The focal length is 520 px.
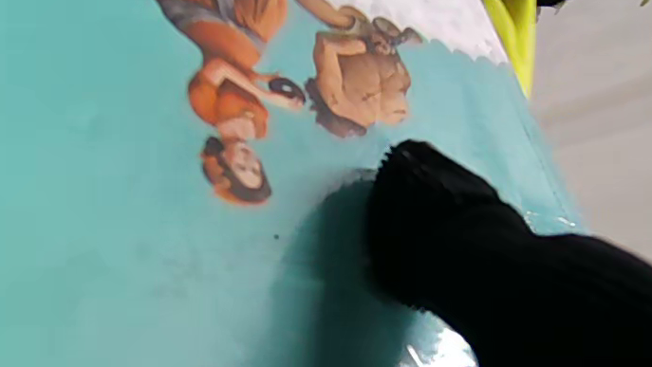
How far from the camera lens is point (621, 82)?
70.2cm

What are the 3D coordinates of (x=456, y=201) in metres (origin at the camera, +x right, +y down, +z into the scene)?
(0.024, 0.003, 0.096)

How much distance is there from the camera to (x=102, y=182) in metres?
0.077

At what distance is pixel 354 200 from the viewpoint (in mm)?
112

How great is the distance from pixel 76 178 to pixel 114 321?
2.1 centimetres

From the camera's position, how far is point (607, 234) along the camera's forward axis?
0.575 metres

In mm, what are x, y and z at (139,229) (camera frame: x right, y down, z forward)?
(-28, 7, 78)

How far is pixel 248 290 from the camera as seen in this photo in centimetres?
8.4

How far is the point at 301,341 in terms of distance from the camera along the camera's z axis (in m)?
0.087

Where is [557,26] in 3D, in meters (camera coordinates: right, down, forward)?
(0.364, -0.245, 0.828)

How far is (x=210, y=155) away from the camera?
0.303 ft

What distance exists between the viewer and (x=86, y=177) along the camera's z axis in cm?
7.6

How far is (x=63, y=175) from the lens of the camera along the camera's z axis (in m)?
0.074
